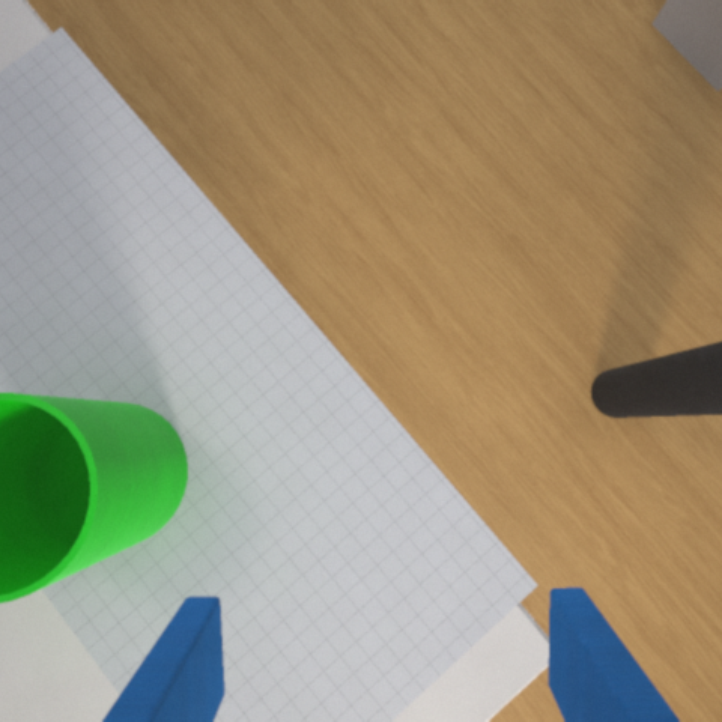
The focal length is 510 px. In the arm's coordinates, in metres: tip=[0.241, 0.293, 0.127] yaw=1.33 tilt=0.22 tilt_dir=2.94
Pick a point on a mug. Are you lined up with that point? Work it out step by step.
Mug: pixel (33, 491)
Where the gripper would land: (386, 515)
Offset right in the picture ≈ -0.196 m
Offset up in the picture ≈ 0.019 m
Picture right, in the arm's axes = (cos(yaw), sin(yaw)) = (cos(1.33), sin(1.33)) = (0.238, 0.971)
Picture up, in the arm's axes = (-sin(yaw), cos(yaw)) = (-0.971, 0.238)
Move = offset right × picture right + offset up × picture up = -0.196 × (0.238, 0.971) + 0.019 × (-0.971, 0.238) = (-0.065, -0.186) m
Goal = tip + move = (0.241, 0.293) + (-0.065, -0.186) = (0.176, 0.107) m
Distance to move = √((-0.065)² + (-0.186)²) = 0.197 m
Lined up (within 0.02 m)? 0.197 ≥ 0.02, so no
